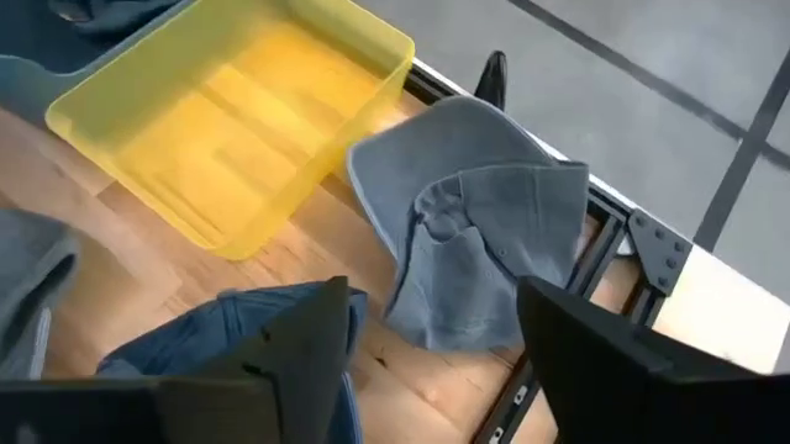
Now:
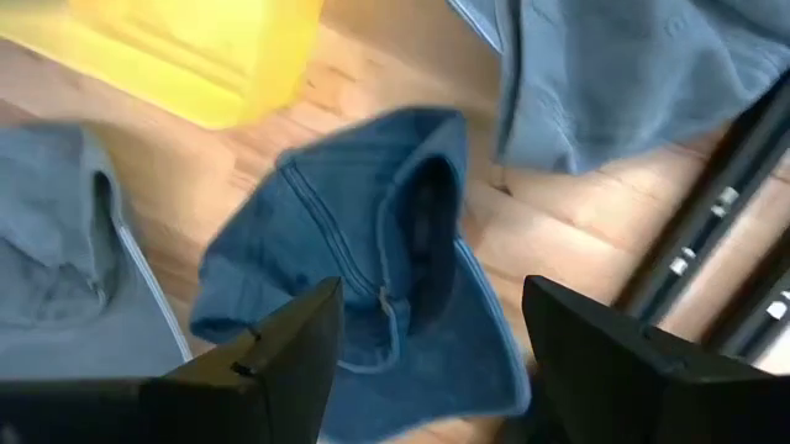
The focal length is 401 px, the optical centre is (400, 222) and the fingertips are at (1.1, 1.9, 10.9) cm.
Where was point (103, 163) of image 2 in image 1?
[78, 251]
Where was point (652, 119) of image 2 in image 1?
[477, 324]
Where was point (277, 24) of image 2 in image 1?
[262, 210]
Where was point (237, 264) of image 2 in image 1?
[138, 368]
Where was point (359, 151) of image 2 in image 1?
[290, 299]
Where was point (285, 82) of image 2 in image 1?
[253, 244]
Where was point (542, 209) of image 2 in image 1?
[405, 383]
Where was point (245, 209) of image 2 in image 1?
[170, 325]
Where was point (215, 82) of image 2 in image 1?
[196, 231]
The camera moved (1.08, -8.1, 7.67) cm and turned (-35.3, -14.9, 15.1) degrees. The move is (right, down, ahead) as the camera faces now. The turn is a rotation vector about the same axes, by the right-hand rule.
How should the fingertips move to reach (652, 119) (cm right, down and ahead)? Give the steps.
Same point in image 1: (477, 324)
Lens distortion: small
Corrected for the turn = (477, 324) rotated by (35.3, 14.9, -15.1) degrees = (596, 22)
Shift in y = 22 − 119 = -97 px
Pixels from centre = 22 − 222 = -200 px
Depth = (focal length × move down − pixels from centre × move ahead) ÷ shift = (401 × (-8.1) − (-200) × 7.67) ÷ (-97) = (-3248.1 − (-1534)) ÷ (-97) = -1714.1 ÷ (-97) = 17.7 cm
Right of the camera = (x − centre x) × depth ÷ focal length = (652 − 400) × 17.7 ÷ 401 = 11.1 cm
Down from the camera = (y − centre y) × depth ÷ focal length = (119 − 222) × 17.7 ÷ 401 = -4.5 cm
Offset = (right, down, depth) − fingertips = (11.1, -4.5, 17.7) − (1.1, 1.9, 10.9) = (10.0, -6.4, 6.8) cm
Would the fingertips close on that exact spot? no
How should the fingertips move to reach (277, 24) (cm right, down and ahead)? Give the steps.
Same point in image 1: (262, 210)
Lens distortion: small
Corrected for the turn = (262, 210) rotated by (35.3, 14.9, -15.1) degrees = (322, -35)
Shift in y = -35 − 24 = -59 px
Pixels from centre = -35 − 222 = -257 px
Depth = (focal length × move down − pixels from centre × move ahead) ÷ shift = (401 × (-8.1) − (-257) × 7.67) ÷ (-59) = (-3248.1 − (-1971.19)) ÷ (-59) = -1276.91 ÷ (-59) = 21.6 cm
Right of the camera ≈ -6.8 cm
Down from the camera ≈ -10.8 cm
Offset = (right, down, depth) − fingertips = (-6.8, -10.8, 21.6) − (1.1, 1.9, 10.9) = (-7.9, -12.7, 10.7) cm
Would the fingertips close on that exact spot? no
